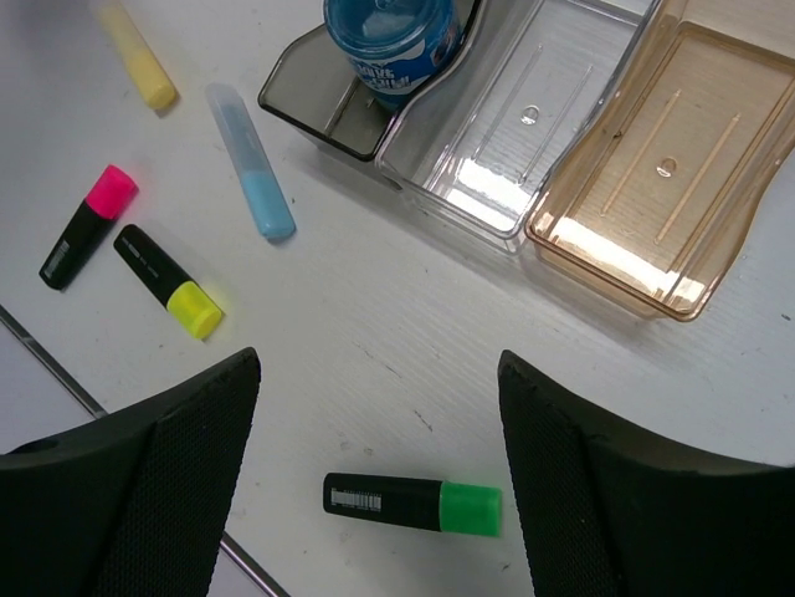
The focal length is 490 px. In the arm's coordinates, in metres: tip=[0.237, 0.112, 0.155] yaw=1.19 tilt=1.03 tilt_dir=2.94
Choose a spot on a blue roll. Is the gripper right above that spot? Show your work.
Blue roll: at (391, 39)
Spot straight below the gripper: (457, 360)
Gap right in the picture: about -0.018 m
Gap up in the picture: about 0.154 m
Picture right, in the arm's axes = (cos(yaw), sin(yaw)) = (cos(1.19), sin(1.19)) = (0.372, 0.928)
Picture up, in the arm's axes = (-sin(yaw), cos(yaw)) = (-0.928, 0.372)
Move = gap right * picture right + gap up * picture up = -0.018 * (0.372, 0.928) + 0.154 * (-0.928, 0.372) = (-0.150, 0.041) m
New position = tip + move = (0.237, 0.112) + (-0.150, 0.041) = (0.087, 0.153) m
Distance to move = sqrt((-0.150)^2 + 0.041^2) = 0.156 m
Lined up (within 0.02 m)? 0.156 >= 0.02, so no
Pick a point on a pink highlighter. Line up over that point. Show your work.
Pink highlighter: at (88, 224)
Spot straight below the gripper: (457, 360)
Gap right in the picture: about -0.273 m
Gap up in the picture: about 0.099 m
Picture right, in the arm's axes = (cos(yaw), sin(yaw)) = (cos(1.19), sin(1.19)) = (0.372, 0.928)
Picture up, in the arm's axes = (-sin(yaw), cos(yaw)) = (-0.928, 0.372)
Move = gap right * picture right + gap up * picture up = -0.273 * (0.372, 0.928) + 0.099 * (-0.928, 0.372) = (-0.193, -0.217) m
New position = tip + move = (0.237, 0.112) + (-0.193, -0.217) = (0.044, -0.105) m
Distance to move = sqrt((-0.193)^2 + (-0.217)^2) = 0.290 m
Lined up before the move (within 0.02 m)? 0.290 >= 0.02, so no
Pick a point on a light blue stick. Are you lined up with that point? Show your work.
Light blue stick: at (251, 178)
Spot straight below the gripper: (457, 360)
Gap right in the picture: about -0.131 m
Gap up in the picture: about 0.117 m
Picture right, in the arm's axes = (cos(yaw), sin(yaw)) = (cos(1.19), sin(1.19)) = (0.372, 0.928)
Picture up, in the arm's axes = (-sin(yaw), cos(yaw)) = (-0.928, 0.372)
Move = gap right * picture right + gap up * picture up = -0.131 * (0.372, 0.928) + 0.117 * (-0.928, 0.372) = (-0.157, -0.078) m
New position = tip + move = (0.237, 0.112) + (-0.157, -0.078) = (0.080, 0.034) m
Distance to move = sqrt((-0.157)^2 + (-0.078)^2) = 0.175 m
Lined up (within 0.02 m)? 0.175 >= 0.02, so no
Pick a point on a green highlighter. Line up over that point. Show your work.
Green highlighter: at (415, 500)
Spot straight below the gripper: (457, 360)
Gap right in the picture: about -0.022 m
Gap up in the picture: about -0.078 m
Picture right, in the arm's axes = (cos(yaw), sin(yaw)) = (cos(1.19), sin(1.19)) = (0.372, 0.928)
Picture up, in the arm's axes = (-sin(yaw), cos(yaw)) = (-0.928, 0.372)
Move = gap right * picture right + gap up * picture up = -0.022 * (0.372, 0.928) + (-0.078) * (-0.928, 0.372) = (0.064, -0.049) m
New position = tip + move = (0.237, 0.112) + (0.064, -0.049) = (0.301, 0.063) m
Distance to move = sqrt(0.064^2 + (-0.049)^2) = 0.081 m
Lined up before the move (within 0.02 m)? 0.081 >= 0.02, so no
